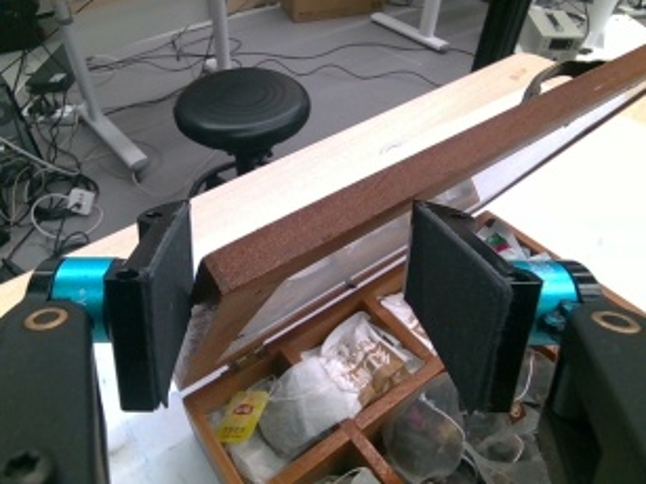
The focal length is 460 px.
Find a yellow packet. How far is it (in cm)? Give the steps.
Pixel: (247, 405)
Endpoints: (230, 441), (252, 393)
Span in the image = √((252 − 230)² + (441 − 393)²) = 53 px
True span ≈ 2.7 cm
Depth = focal length × true span / span in the image = 460 × 2.7 / 53 = 23.4 cm
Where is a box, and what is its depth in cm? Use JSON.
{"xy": [306, 3], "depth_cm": 245.0}
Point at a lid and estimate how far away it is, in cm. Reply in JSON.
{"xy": [278, 255], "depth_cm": 10.3}
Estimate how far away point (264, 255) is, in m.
0.102
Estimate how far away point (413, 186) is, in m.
0.124
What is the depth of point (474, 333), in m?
0.082
